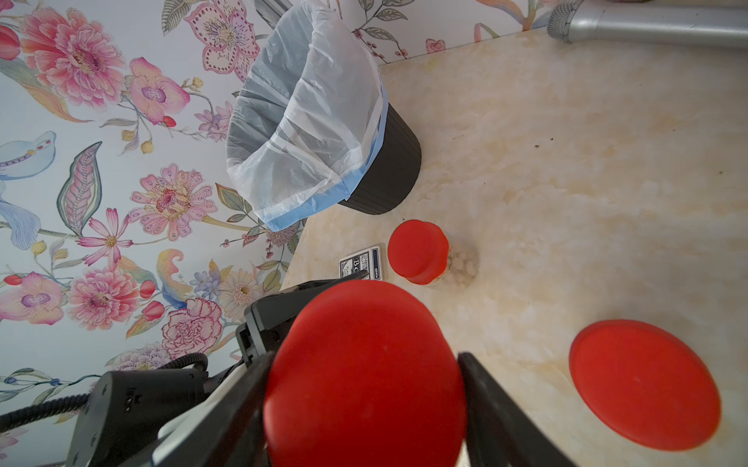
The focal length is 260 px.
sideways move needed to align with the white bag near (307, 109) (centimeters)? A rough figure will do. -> Something like 7 centimeters left.
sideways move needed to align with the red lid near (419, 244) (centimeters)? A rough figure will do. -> Something like 6 centimeters right.
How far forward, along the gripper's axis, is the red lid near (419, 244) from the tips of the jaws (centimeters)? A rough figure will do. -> 20 centimeters in the pointing direction.
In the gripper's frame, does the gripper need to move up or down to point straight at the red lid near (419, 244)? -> Shift down.
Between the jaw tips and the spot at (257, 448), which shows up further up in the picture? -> The jaw tips are further up in the picture.
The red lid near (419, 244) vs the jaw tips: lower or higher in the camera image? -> The red lid near (419, 244) is higher in the camera image.
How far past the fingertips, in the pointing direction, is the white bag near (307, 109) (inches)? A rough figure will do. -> Estimated 10 inches.
